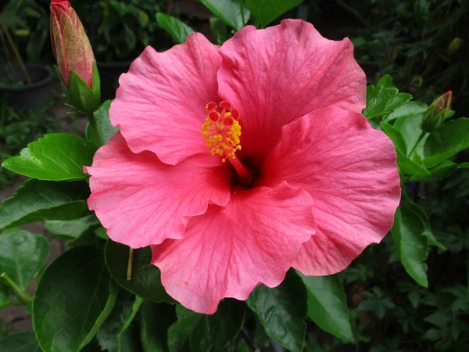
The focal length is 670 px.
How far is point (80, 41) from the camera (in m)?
0.297
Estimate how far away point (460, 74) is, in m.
0.531
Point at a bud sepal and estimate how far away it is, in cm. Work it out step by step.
Position in the image: (84, 92)
Opposite edges: (87, 115), (94, 63)
Apparent size = √((94 − 87)² + (115 − 63)²) = 52 px
Actual size ≈ 2.4 cm
Depth = focal length × actual size ÷ apparent size = 670 × 2.4 ÷ 52 = 30.9 cm
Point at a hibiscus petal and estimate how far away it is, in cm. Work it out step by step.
Position in the image: (338, 184)
Opposite edges: (326, 109), (349, 263)
Apparent size = √((349 − 326)² + (263 − 109)²) = 156 px
Actual size ≈ 6.4 cm
Depth = focal length × actual size ÷ apparent size = 670 × 6.4 ÷ 156 = 27.5 cm
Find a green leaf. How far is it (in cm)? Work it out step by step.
Position in the image: (411, 239)
Opposite edges: (404, 195), (419, 284)
Apparent size = √((419 − 404)² + (284 − 195)²) = 90 px
Actual size ≈ 4.8 cm
Depth = focal length × actual size ÷ apparent size = 670 × 4.8 ÷ 90 = 35.7 cm
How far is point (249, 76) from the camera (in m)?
0.302
